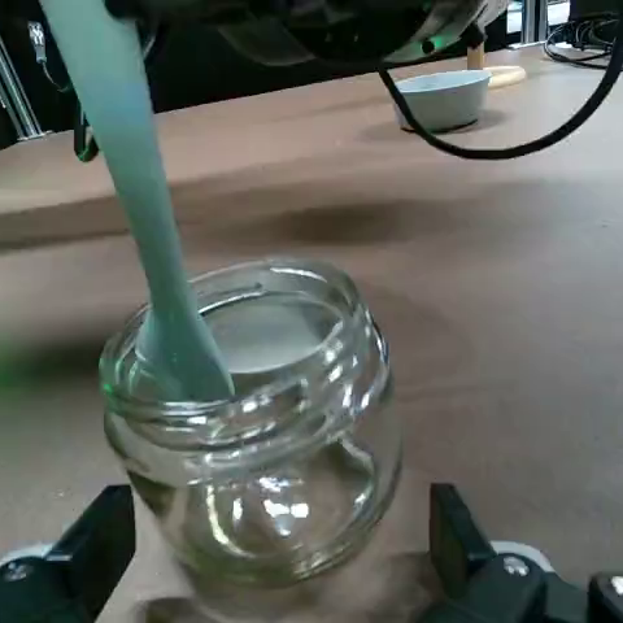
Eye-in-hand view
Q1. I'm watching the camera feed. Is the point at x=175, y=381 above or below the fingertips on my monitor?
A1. above

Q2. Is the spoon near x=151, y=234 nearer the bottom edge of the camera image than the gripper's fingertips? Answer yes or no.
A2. no

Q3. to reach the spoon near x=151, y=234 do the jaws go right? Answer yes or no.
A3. no

